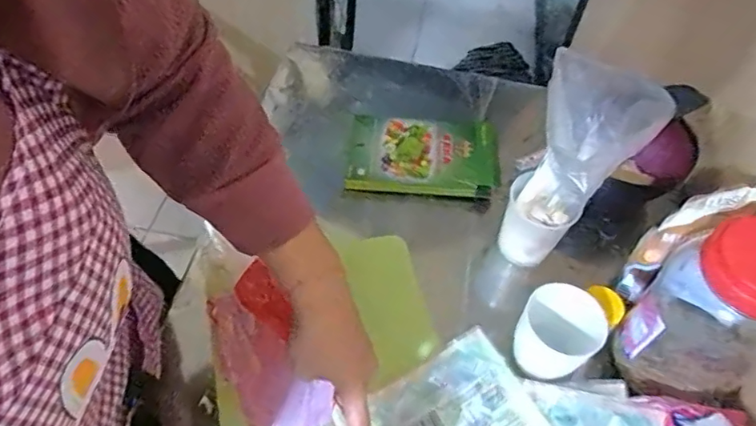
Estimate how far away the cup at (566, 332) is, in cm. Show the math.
Edge pixels: (559, 282), (559, 379)
Real span ≈ 9.9 cm
Apparent span = 379 - 282 = 97 px
Focal length ≈ 540 px
Distance = focal length × real span / apparent span = 540 × 9.9 / 97 = 55.1 cm
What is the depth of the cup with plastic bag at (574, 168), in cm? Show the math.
Edge pixels: (595, 59), (524, 267)
Real span ≈ 23.1 cm
Apparent span = √((595 - 524)² + (267 - 59)²) = 220 px
Distance = focal length × real span / apparent span = 540 × 23.1 / 220 = 56.7 cm
